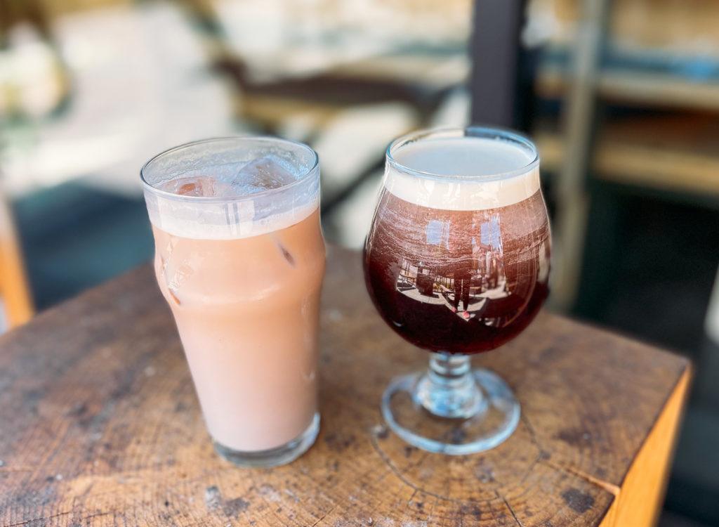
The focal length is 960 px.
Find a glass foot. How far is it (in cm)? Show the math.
Location: (459, 412)
Edge pixels: (382, 409), (518, 416)
Apparent size = √((518 - 382)² + (416 - 409)²) = 136 px
Physical size ≈ 7.5 cm
Depth = focal length · physical size / apparent size = 960 · 7.5 / 136 = 52.9 cm
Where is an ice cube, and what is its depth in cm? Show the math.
Location: (262, 176)
Edge pixels: (229, 182), (288, 170)
Apparent size = √((288 - 229)² + (182 - 170)²) = 60 px
Physical size ≈ 2.9 cm
Depth = focal length · physical size / apparent size = 960 · 2.9 / 60 = 46.4 cm
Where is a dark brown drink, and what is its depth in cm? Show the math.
Location: (457, 272)
Edge pixels: (365, 272), (548, 270)
Apparent size = √((548 - 365)² + (272 - 270)²) = 183 px
Physical size ≈ 8.8 cm
Depth = focal length · physical size / apparent size = 960 · 8.8 / 183 = 46.2 cm
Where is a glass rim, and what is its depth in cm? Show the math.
Location: (227, 199)
Edge pixels: (140, 177), (318, 159)
Apparent size = √((318 - 140)² + (177 - 159)²) = 179 px
Physical size ≈ 8.4 cm
Depth = focal length · physical size / apparent size = 960 · 8.4 / 179 = 45.1 cm
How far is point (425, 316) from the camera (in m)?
0.470
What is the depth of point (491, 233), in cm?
45.1
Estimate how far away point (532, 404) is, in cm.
53.3
